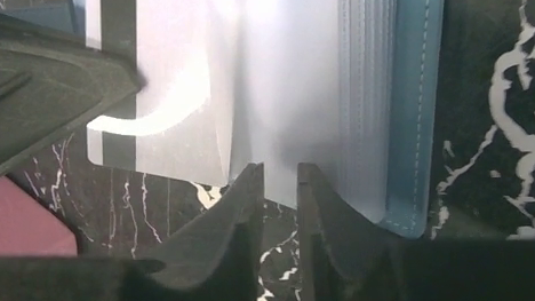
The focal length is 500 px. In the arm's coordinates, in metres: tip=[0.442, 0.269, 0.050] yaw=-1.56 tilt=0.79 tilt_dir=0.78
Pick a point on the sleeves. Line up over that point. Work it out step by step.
Sleeves: pixel (279, 173)
Where the gripper would land: (284, 153)
Offset right in the image ≈ -0.003 m
Offset up in the image ≈ -0.008 m
Image right, in the arm's axes = (cos(yaw), sin(yaw)) = (cos(-1.56), sin(-1.56)) = (0.011, -1.000)
Image up, in the arm's axes = (-sin(yaw), cos(yaw)) = (1.000, 0.011)
Move = offset right · image right + offset up · image up = -0.003 · (0.011, -1.000) + (-0.008) · (1.000, 0.011) = (-0.008, 0.003) m
New position = tip + move = (0.442, 0.269) + (-0.008, 0.003) = (0.434, 0.272) m
Distance to move = √((-0.008)² + 0.003²) = 0.009 m
Lined up before the move (within 0.02 m)? 0.009 < 0.02, so yes
